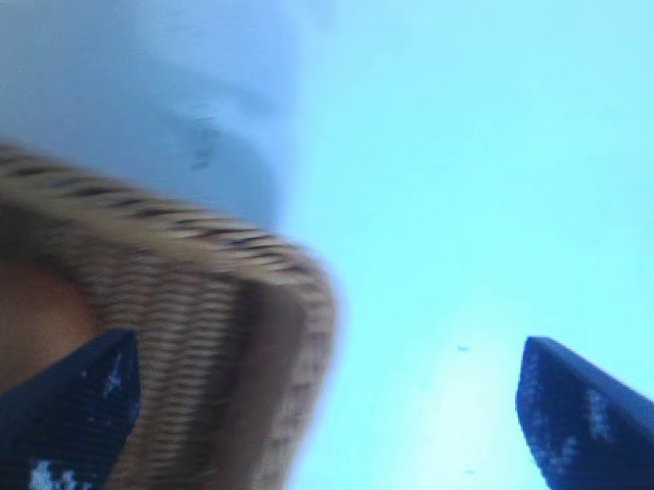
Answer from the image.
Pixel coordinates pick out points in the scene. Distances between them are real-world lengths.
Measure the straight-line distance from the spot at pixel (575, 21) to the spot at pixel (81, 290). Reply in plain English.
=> The 3D distance between the spot at pixel (575, 21) and the spot at pixel (81, 290) comes to 34.2 cm.
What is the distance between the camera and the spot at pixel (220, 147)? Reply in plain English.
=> The spot at pixel (220, 147) has a depth from the camera of 31.8 cm.
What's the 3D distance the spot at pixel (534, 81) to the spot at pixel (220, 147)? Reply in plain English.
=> The spot at pixel (220, 147) lies at a distance from the spot at pixel (534, 81) of about 20.1 cm.
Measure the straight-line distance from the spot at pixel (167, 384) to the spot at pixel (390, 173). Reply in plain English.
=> A string stretched from the spot at pixel (167, 384) to the spot at pixel (390, 173) would measure 19.0 cm.
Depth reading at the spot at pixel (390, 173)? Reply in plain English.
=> From the viewpoint of this photo, the spot at pixel (390, 173) is 33.1 cm away.
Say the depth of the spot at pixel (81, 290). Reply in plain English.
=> From where the picture was taken, the spot at pixel (81, 290) is about 30.6 cm away.
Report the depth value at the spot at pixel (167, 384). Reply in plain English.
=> Seen from the camera, the spot at pixel (167, 384) lies at a depth of 32.3 cm.
